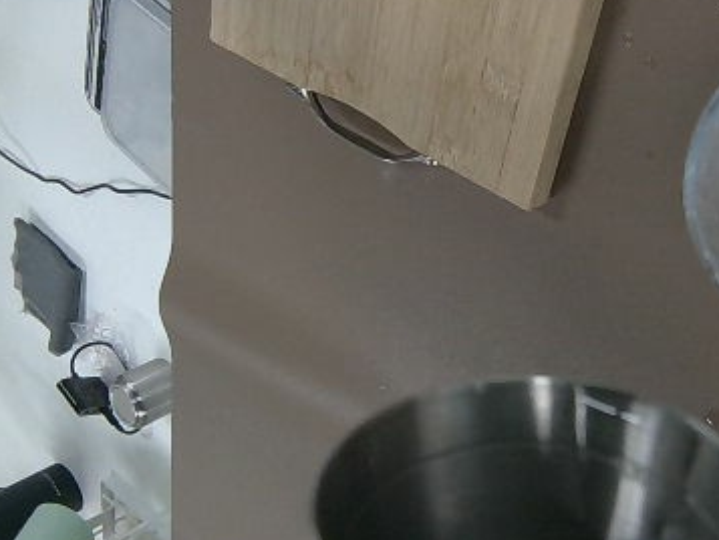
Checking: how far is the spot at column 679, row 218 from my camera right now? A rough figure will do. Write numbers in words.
forty centimetres

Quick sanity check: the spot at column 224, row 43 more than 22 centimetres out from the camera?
yes

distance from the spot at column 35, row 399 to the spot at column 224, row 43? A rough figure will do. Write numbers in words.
eighty-three centimetres

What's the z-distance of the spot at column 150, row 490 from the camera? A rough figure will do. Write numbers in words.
one hundred ten centimetres

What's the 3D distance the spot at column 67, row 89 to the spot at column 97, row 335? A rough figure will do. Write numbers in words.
twenty-eight centimetres

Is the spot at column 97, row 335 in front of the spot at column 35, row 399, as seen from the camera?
yes

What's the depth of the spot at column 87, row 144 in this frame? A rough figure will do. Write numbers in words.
ninety-five centimetres

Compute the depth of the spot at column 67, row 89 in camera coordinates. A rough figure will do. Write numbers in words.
ninety-four centimetres

